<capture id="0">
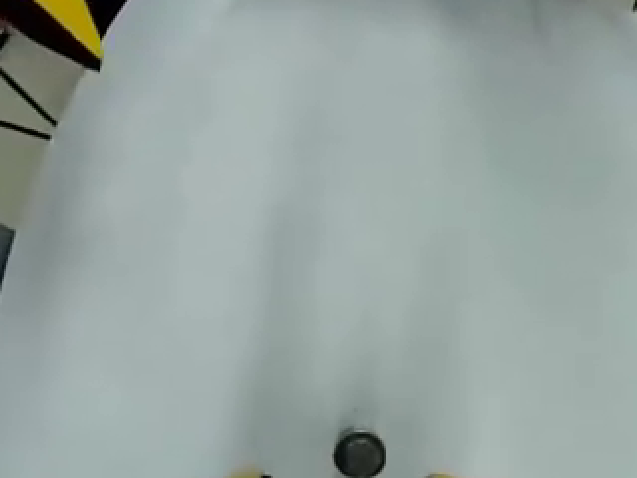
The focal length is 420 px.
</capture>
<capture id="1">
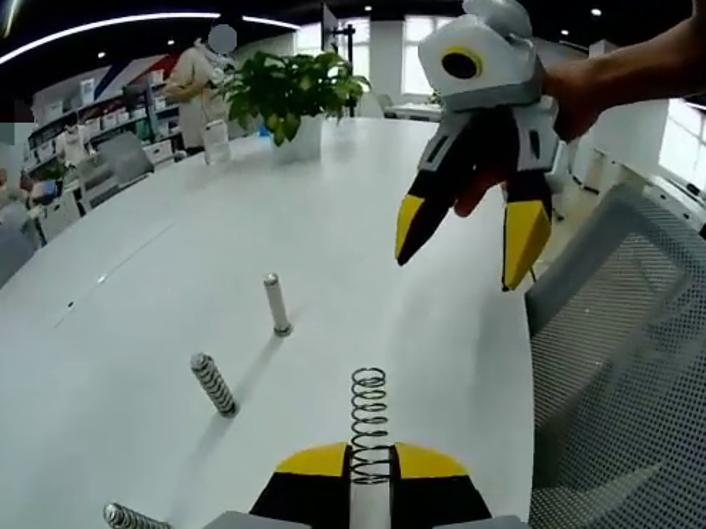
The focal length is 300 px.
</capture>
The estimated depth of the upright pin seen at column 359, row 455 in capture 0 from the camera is 11 centimetres.
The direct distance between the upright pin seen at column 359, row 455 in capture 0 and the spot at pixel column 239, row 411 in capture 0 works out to 8 centimetres.
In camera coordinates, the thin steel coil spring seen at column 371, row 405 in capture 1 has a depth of 19 centimetres.
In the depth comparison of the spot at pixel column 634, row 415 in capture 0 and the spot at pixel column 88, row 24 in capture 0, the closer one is the spot at pixel column 88, row 24 in capture 0.
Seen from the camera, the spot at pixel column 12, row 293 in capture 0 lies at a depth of 20 centimetres.
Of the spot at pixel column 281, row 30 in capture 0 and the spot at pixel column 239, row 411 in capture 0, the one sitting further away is the spot at pixel column 281, row 30 in capture 0.
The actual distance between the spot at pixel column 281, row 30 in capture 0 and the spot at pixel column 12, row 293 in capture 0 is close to 24 centimetres.
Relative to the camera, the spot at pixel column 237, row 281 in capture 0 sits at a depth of 19 centimetres.
